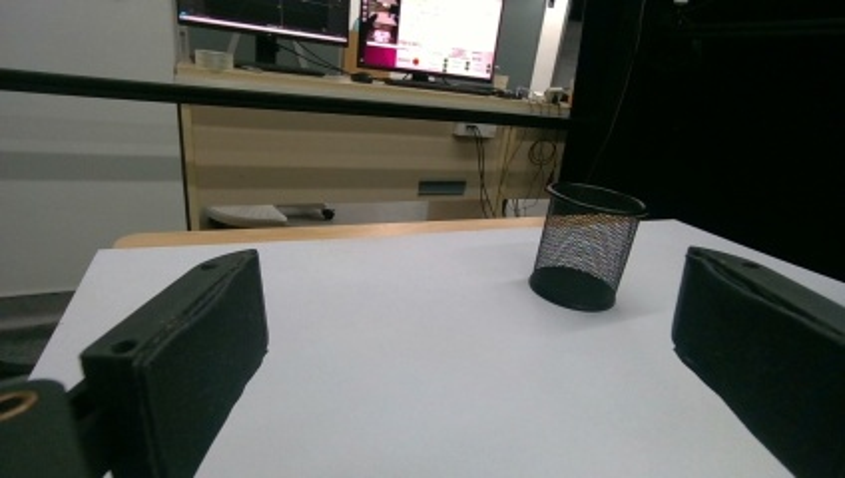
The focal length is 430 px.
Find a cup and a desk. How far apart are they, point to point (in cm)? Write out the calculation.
Cup: pixel (586, 243), depth ≈ 37.2 cm
Desk: pixel (329, 140), depth ≈ 147.6 cm
Gap across the image ≈ 57.3 cm
Depth gap = 147.6 − 37.2 = 110.4 cm
Distance = √(gap across the image² + depth gap²) = √(57.3² + 110.4²) = 124.4 cm
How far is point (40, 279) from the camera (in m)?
1.249
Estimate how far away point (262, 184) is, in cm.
145.1
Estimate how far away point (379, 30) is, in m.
1.728
